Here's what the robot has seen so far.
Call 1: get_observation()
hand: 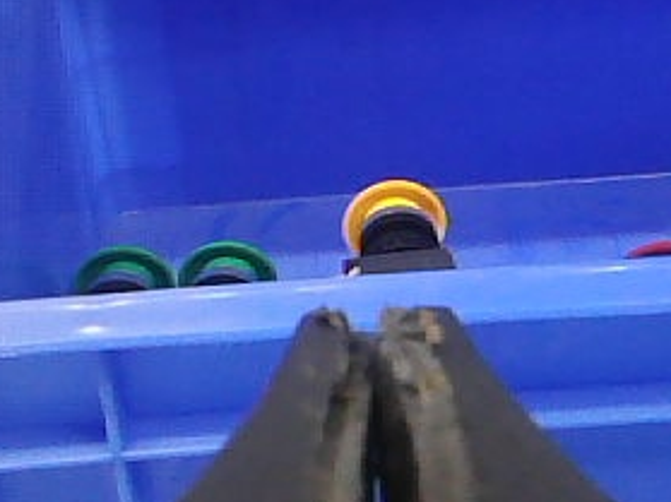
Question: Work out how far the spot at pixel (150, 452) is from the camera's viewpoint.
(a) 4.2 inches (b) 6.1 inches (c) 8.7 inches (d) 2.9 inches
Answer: c

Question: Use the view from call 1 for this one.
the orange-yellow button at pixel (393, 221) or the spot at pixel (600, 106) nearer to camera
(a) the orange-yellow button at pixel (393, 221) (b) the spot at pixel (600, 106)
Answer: a

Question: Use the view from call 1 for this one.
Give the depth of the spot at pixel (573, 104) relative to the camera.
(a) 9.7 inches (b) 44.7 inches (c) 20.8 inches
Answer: c

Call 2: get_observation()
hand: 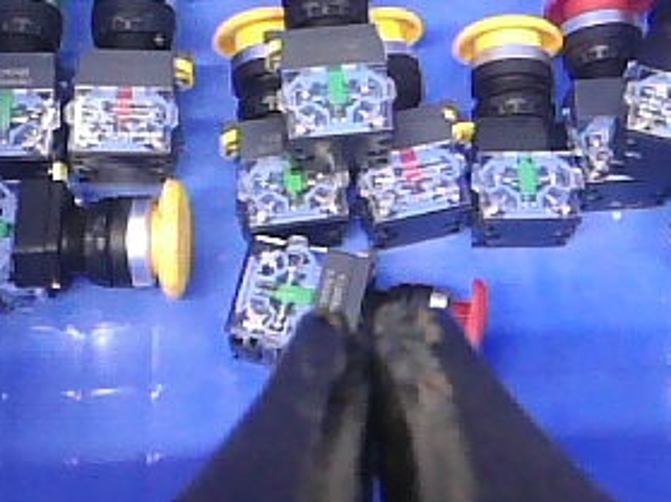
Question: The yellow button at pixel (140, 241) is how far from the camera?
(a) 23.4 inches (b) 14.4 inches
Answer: b

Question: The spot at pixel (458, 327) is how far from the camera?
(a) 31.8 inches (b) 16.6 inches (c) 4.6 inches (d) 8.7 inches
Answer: c

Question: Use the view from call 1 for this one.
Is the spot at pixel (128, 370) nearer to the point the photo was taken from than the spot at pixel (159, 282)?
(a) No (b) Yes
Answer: b

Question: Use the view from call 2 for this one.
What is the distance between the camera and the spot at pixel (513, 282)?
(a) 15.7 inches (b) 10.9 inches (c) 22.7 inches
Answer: a

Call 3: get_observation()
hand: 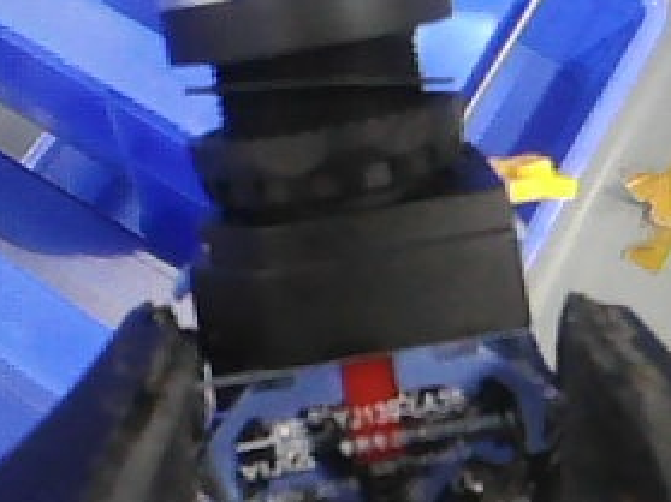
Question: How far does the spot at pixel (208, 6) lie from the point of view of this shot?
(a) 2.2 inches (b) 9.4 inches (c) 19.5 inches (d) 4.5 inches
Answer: d

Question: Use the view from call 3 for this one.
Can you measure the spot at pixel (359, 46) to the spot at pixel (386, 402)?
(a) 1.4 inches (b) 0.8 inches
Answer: a

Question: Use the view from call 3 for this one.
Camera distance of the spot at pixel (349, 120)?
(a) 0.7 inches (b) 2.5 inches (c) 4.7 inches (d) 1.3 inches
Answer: c

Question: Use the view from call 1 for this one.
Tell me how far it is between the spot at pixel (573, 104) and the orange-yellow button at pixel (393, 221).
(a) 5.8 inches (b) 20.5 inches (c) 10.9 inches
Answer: a

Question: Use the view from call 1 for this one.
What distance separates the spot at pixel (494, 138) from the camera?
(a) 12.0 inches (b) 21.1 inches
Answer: b

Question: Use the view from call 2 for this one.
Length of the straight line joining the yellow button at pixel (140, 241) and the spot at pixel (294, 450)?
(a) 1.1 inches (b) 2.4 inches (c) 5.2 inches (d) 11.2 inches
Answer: d

